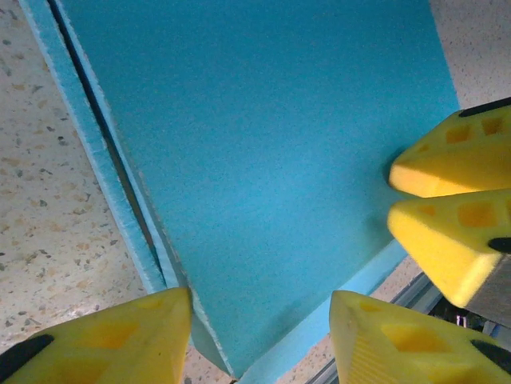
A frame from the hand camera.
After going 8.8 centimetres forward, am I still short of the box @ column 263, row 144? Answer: no
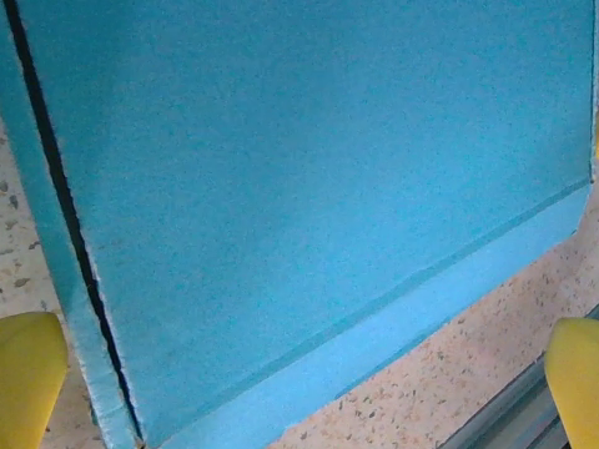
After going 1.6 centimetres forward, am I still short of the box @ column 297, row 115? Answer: yes
